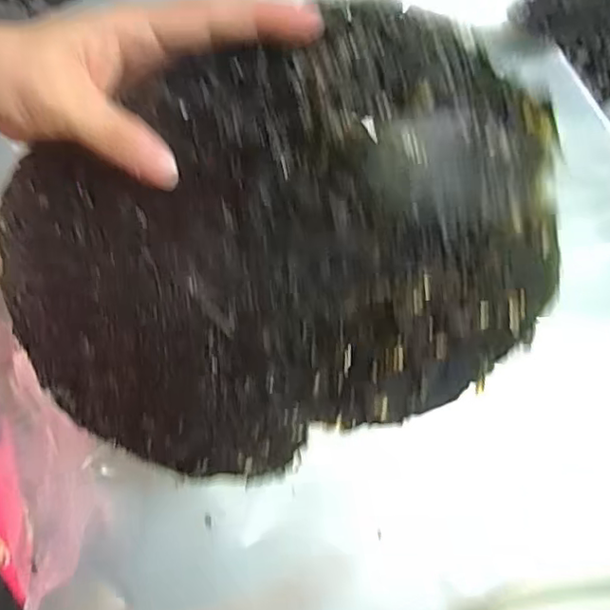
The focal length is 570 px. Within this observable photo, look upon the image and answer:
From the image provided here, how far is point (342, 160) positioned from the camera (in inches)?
10.08

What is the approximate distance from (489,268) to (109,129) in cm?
17.9

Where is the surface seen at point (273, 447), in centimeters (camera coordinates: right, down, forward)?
(-1.8, 7.2, 30.3)

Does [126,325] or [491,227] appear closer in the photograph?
[491,227]

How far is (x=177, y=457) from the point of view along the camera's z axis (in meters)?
0.318

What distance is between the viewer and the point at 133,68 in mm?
241

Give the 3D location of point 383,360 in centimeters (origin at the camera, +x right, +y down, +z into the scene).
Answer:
(3.6, 2.6, 29.3)

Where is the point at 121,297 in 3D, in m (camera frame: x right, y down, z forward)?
(-0.097, -0.004, 0.291)

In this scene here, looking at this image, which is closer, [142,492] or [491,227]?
[491,227]

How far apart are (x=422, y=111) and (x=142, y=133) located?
0.400 ft

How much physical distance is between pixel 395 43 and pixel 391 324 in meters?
0.128

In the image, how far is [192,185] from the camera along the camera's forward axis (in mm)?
257

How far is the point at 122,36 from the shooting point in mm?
233

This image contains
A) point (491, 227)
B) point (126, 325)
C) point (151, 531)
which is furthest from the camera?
point (151, 531)

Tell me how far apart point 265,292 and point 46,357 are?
143 millimetres

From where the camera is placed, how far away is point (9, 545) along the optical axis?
39.6 centimetres

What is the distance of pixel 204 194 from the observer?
0.258 m

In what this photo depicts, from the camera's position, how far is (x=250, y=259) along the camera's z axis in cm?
26.6

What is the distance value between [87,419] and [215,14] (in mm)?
228

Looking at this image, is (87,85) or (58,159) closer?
(87,85)

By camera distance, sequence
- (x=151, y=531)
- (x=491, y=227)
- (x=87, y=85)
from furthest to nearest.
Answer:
(x=151, y=531) > (x=491, y=227) > (x=87, y=85)

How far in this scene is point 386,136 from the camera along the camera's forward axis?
0.823 feet

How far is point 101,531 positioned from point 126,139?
37.3 cm
